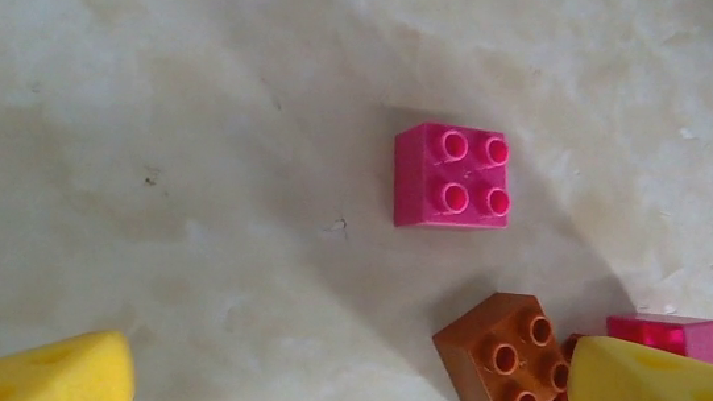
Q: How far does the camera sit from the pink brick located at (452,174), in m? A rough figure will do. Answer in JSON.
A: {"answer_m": 0.16}
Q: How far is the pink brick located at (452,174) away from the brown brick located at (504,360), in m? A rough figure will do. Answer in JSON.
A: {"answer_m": 0.06}
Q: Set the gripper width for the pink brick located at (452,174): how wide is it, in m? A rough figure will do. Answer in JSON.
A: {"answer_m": 0.04}
